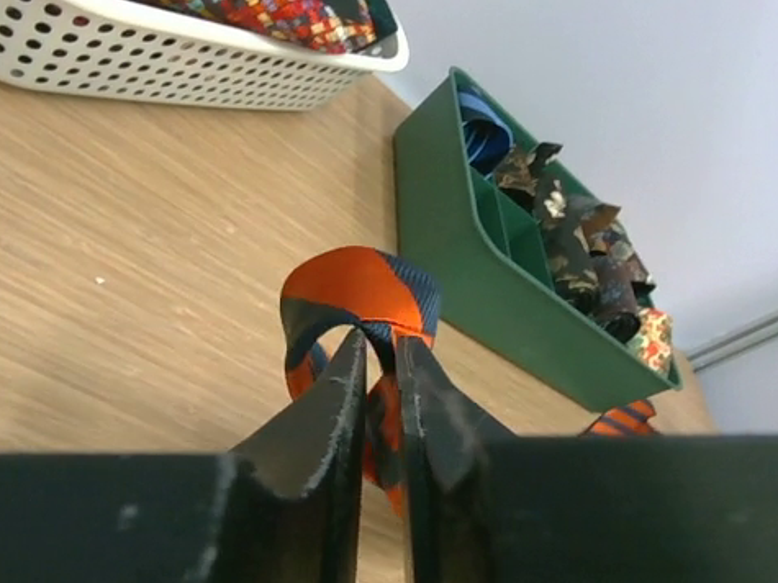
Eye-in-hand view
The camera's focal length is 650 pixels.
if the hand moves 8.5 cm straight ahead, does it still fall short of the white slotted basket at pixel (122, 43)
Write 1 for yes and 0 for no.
1
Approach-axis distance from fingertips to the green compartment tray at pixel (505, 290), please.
approximately 21 cm
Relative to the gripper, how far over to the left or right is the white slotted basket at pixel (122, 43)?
left 13 cm
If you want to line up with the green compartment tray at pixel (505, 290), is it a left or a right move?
right
